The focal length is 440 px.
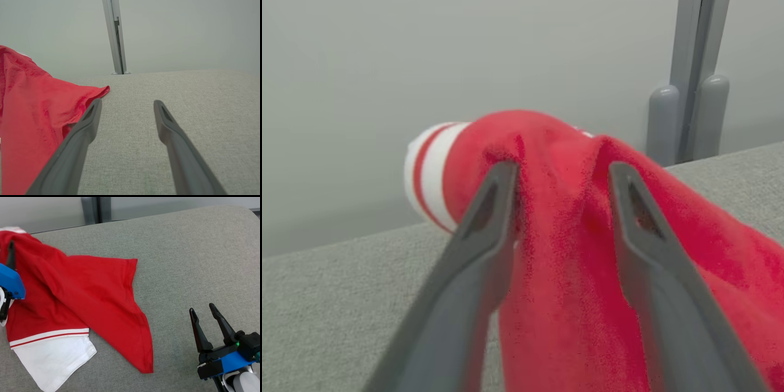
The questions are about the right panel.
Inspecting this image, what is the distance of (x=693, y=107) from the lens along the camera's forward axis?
515 mm

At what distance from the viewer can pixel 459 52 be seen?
449 mm

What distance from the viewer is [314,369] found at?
0.229m

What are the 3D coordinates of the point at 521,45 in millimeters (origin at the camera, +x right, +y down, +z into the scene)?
(-1, -156, 447)

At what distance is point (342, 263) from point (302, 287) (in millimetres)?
24

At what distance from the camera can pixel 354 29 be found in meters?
0.425

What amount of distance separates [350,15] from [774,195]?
39.2 cm

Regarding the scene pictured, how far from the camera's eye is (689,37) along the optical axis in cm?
45.5

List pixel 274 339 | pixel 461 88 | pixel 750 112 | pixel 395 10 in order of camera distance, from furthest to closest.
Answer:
pixel 750 112 → pixel 461 88 → pixel 395 10 → pixel 274 339

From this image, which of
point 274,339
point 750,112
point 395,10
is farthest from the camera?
point 750,112

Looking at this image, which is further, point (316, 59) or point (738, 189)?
point (316, 59)

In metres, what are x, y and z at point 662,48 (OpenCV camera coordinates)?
(0.155, -0.163, 0.461)

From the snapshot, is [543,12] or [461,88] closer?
[543,12]

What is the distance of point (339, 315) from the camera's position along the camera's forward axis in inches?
9.83

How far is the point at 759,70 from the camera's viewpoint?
0.497m

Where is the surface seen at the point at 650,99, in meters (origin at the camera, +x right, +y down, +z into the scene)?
(0.154, -0.115, 0.507)

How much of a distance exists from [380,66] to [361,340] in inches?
12.06

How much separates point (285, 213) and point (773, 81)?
638mm

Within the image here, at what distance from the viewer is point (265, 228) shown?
0.608 metres

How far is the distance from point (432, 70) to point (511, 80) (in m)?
0.082

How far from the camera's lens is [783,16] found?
446mm

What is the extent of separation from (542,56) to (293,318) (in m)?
0.327

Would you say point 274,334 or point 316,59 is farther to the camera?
point 316,59
